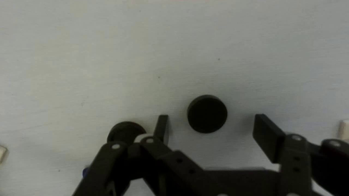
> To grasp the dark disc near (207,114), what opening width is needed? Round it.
3 centimeters
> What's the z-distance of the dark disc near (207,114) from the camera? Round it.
15 centimeters
